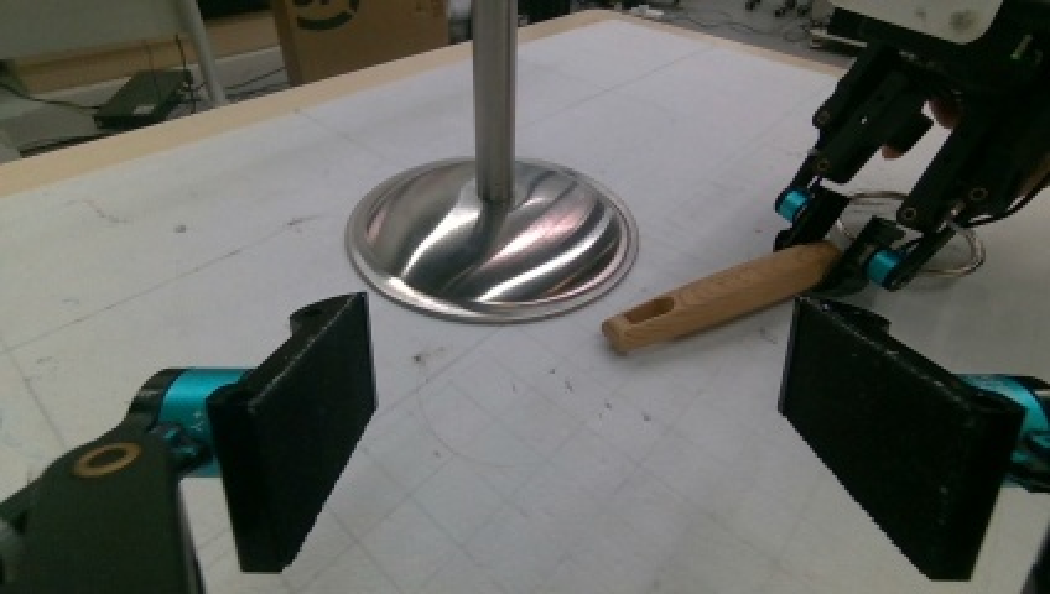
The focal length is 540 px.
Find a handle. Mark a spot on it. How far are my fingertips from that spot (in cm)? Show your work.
Where the fingertips would meet: at (571, 332), depth: about 11.4 cm
Handle: at (754, 285), depth: about 23.2 cm
Forward = object depth - fingertip depth = 23.2 - 11.4 = 11.8 cm
Right of the fingertips: about 8.9 cm
Down from the fingertips: about -1.2 cm
Total distance = sqrt(forward^2 + right^2 + down^2) = sqrt(11.8^2 + 8.9^2 + (-1.2)^2) = 14.8 cm
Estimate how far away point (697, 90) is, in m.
0.475
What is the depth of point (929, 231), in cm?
21.7
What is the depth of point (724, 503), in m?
0.171
